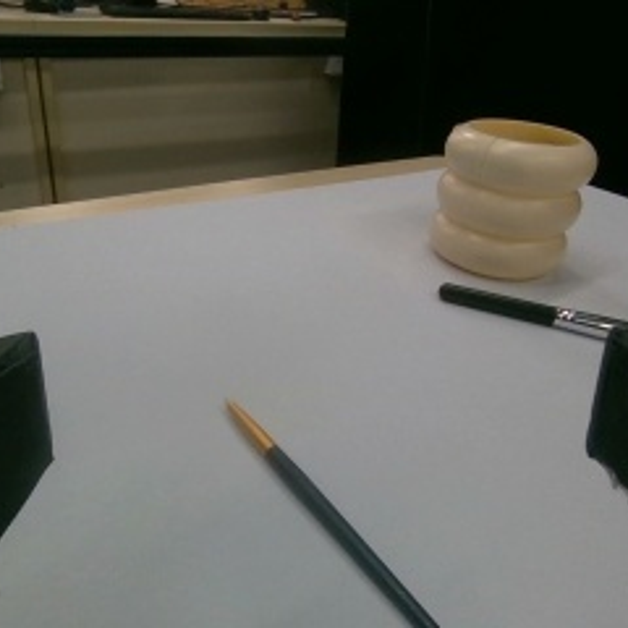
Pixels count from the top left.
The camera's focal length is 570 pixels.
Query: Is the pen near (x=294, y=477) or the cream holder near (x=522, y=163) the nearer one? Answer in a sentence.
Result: Between the pen near (x=294, y=477) and the cream holder near (x=522, y=163), the one that comes first in depth is the pen.
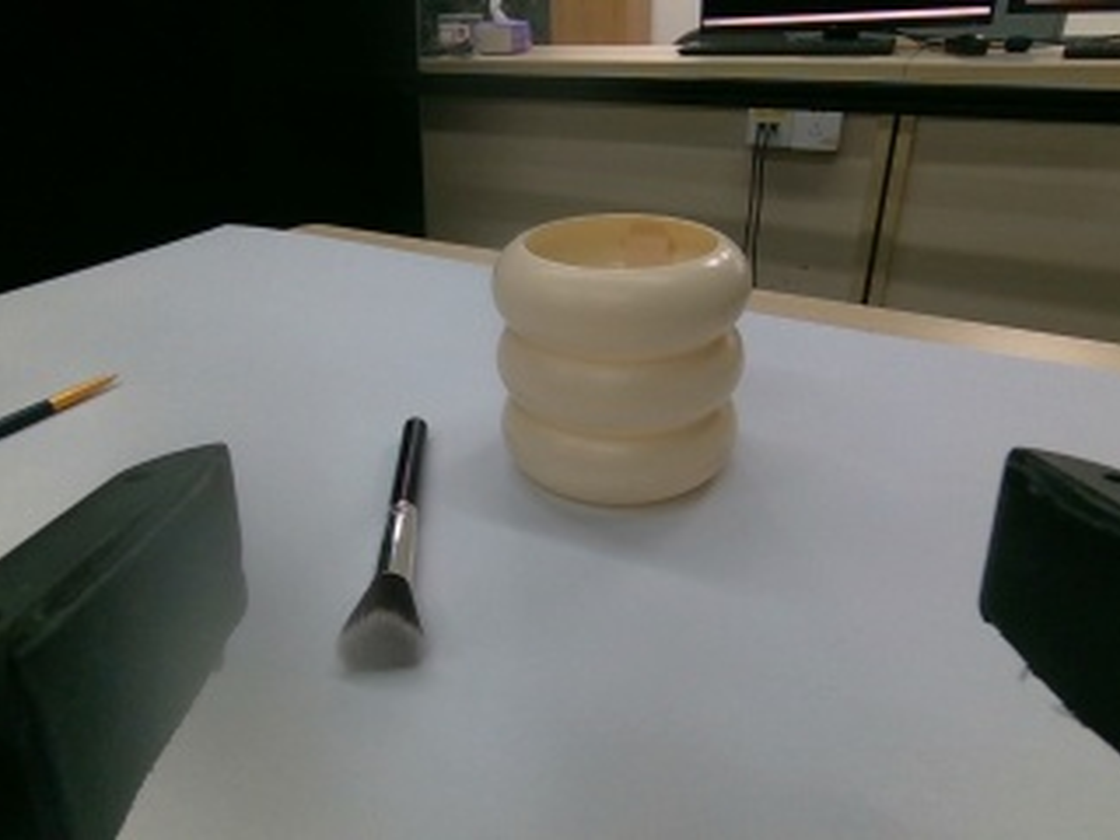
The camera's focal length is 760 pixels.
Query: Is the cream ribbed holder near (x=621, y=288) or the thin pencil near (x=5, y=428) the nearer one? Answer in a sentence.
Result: Between the cream ribbed holder near (x=621, y=288) and the thin pencil near (x=5, y=428), the one that comes first in depth is the cream ribbed holder.
